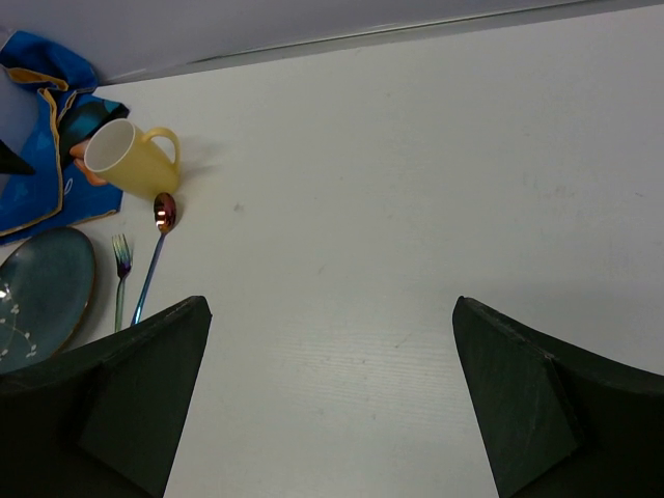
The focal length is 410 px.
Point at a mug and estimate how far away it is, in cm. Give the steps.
Pixel: (150, 176)
Edge pixels: (123, 190), (144, 133)
Span in pixels = √((144 - 123)² + (190 - 133)²) = 61 px
Physical span ≈ 8.0 cm
Depth = focal length · physical span / span in pixels = 410 · 8.0 / 61 = 53.8 cm
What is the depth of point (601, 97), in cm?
42.3
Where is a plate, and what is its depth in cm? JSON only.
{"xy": [47, 275], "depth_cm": 58.8}
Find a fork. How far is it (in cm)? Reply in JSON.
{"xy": [120, 248], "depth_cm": 56.9}
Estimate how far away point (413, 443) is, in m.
0.35
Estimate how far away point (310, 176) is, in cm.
50.8
